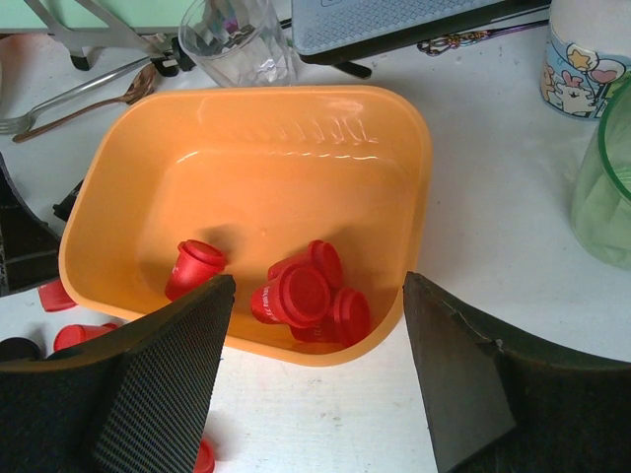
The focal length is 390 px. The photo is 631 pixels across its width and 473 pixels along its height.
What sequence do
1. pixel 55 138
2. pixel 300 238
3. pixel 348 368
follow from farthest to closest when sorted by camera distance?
pixel 55 138
pixel 300 238
pixel 348 368

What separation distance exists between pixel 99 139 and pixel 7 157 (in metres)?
0.135

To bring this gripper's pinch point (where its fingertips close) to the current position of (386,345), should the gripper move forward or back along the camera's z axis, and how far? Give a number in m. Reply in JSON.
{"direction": "forward", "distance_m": 0.095}

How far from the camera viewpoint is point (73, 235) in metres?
0.273

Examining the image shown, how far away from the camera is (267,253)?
28.9cm

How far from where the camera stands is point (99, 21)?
0.361m

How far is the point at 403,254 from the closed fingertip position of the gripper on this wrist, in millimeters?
124

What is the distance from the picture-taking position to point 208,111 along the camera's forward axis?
11.22 inches

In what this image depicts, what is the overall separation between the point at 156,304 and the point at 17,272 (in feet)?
0.322

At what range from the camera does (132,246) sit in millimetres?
318

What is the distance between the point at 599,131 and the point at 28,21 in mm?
526

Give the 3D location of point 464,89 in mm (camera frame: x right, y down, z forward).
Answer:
(108, -110, 283)

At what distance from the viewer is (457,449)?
0.303 feet

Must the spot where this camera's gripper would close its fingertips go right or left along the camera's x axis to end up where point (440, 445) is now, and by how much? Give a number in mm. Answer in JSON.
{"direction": "right", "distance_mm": 39}

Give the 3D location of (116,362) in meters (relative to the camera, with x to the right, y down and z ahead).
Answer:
(-0.037, 0.022, 0.070)

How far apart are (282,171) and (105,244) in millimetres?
147

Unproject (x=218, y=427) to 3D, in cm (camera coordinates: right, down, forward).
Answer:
(-6.8, 12.8, 26.2)

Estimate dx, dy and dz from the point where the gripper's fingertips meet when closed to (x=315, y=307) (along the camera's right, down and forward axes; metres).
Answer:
(0.004, 0.021, 0.069)

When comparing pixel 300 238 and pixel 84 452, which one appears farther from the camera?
pixel 300 238

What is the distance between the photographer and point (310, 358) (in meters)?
0.192

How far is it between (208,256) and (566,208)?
236 mm

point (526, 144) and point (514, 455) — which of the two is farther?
point (526, 144)

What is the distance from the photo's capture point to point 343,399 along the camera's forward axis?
243mm

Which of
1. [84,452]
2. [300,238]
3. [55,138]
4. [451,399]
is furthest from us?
[55,138]

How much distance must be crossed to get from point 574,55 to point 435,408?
0.205 m

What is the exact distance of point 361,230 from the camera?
27.3 cm
